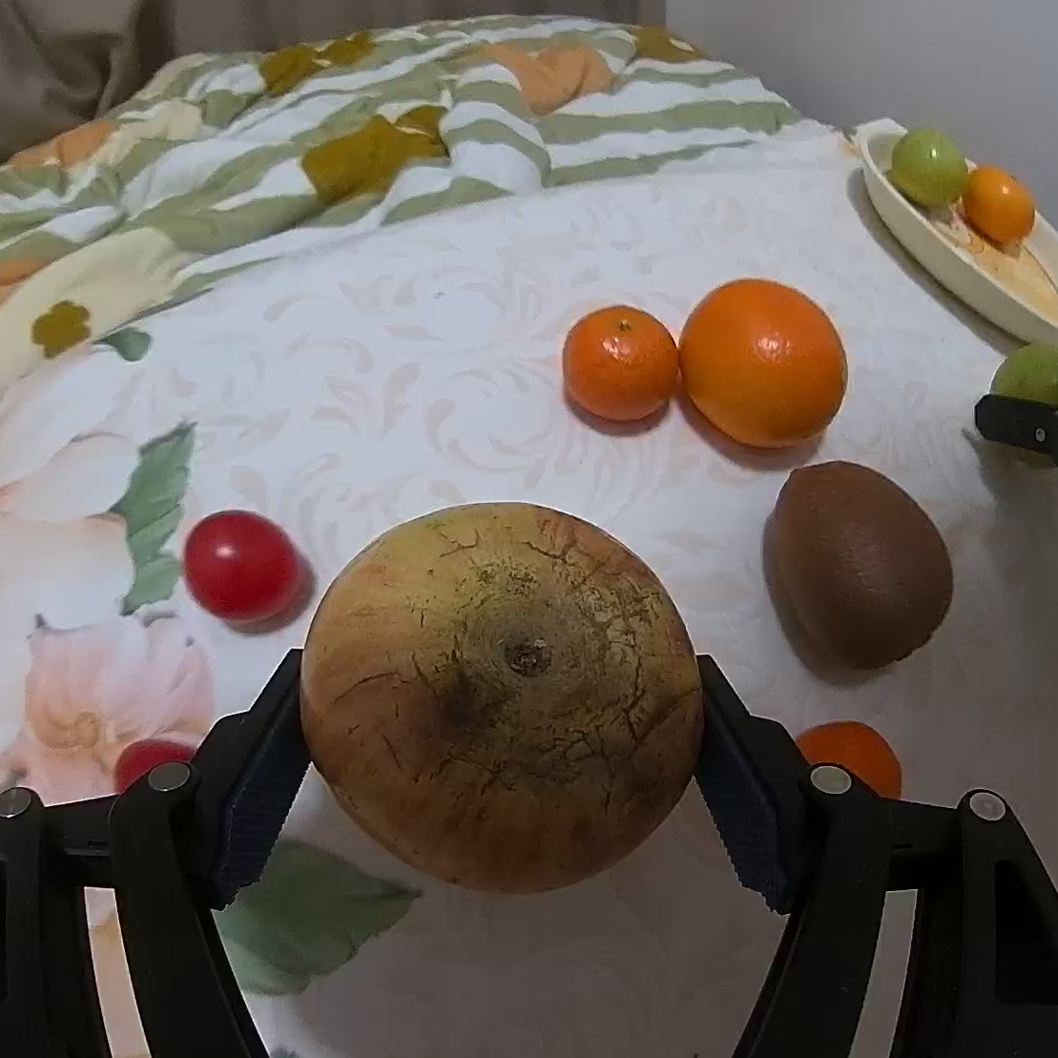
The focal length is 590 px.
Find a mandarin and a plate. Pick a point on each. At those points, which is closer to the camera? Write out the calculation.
Mandarin: pixel (618, 363), depth ≈ 16.7 cm
Plate: pixel (945, 259), depth ≈ 21.2 cm
Compare the depths: 16.7 < 21.2
Closer: mandarin
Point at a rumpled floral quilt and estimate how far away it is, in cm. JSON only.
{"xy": [29, 259], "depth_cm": 49.0}
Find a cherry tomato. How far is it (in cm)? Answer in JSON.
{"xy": [238, 564], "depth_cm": 13.8}
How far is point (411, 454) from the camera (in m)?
0.181
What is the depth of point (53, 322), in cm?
42.9
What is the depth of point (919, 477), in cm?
18.0
